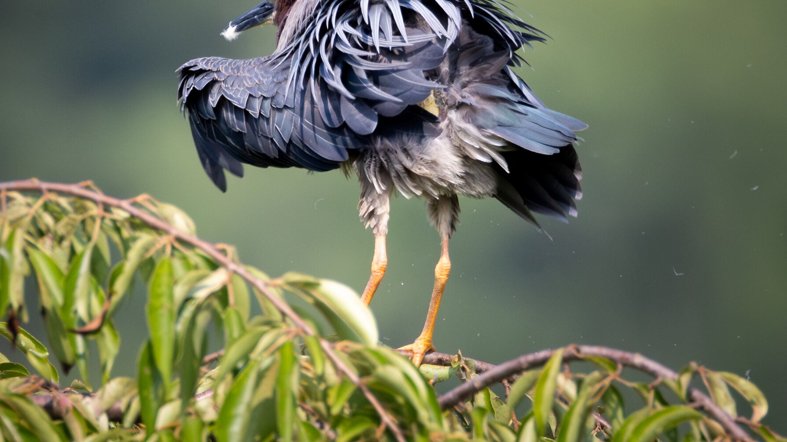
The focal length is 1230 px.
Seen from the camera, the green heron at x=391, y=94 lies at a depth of 97.8 cm.
